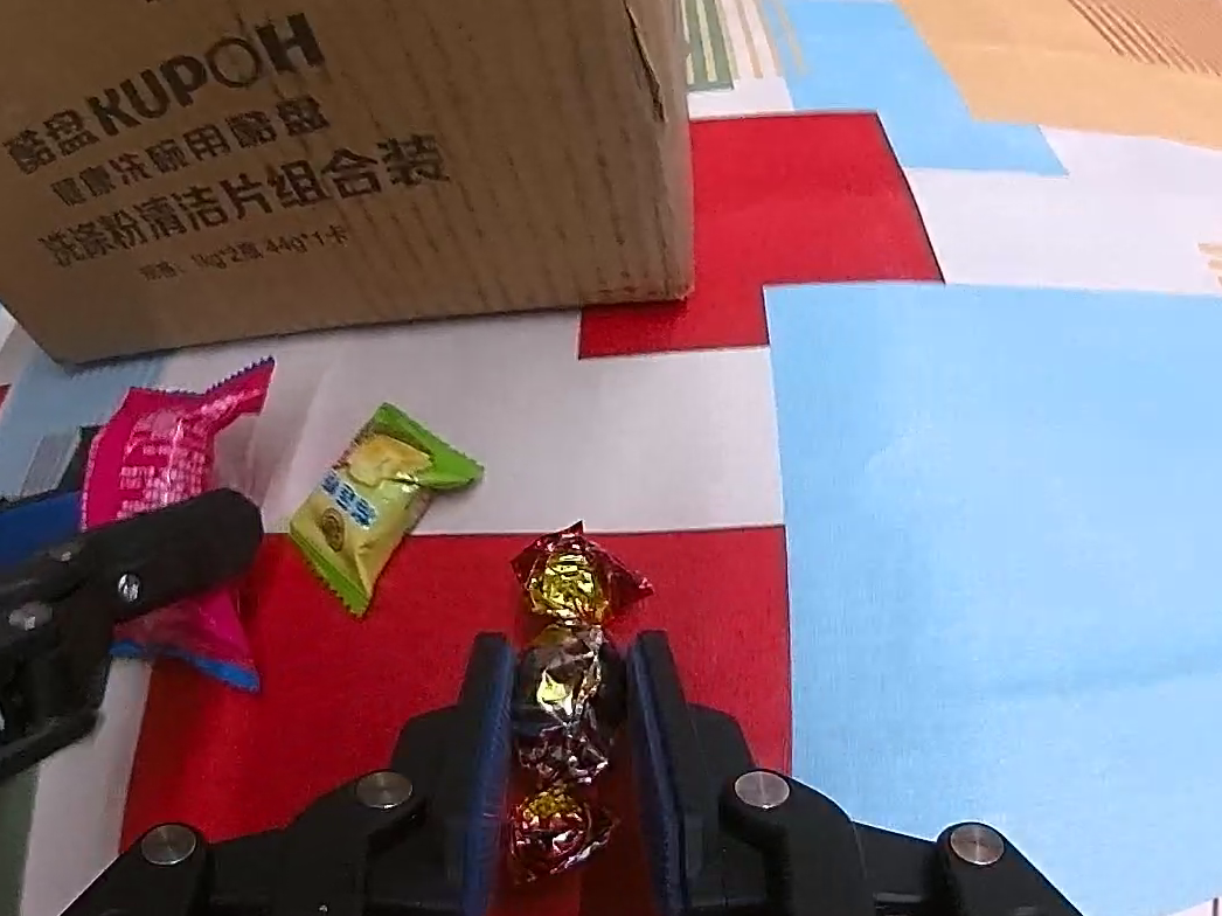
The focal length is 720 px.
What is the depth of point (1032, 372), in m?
0.148
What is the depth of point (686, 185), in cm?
15.1
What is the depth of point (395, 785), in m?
0.076
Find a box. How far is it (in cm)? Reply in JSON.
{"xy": [327, 36], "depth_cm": 11.5}
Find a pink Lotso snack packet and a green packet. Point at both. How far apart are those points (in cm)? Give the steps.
Pink Lotso snack packet: pixel (165, 448), depth ~ 14.1 cm
Green packet: pixel (354, 521), depth ~ 15.1 cm
Offset across the image ~ 4.5 cm
Depth offset = 15.1 - 14.1 = 1.0 cm
Straight-line distance = sqrt(offset across the image**2 + depth offset**2) = sqrt(4.5**2 + 1.0**2) = 4.6 cm
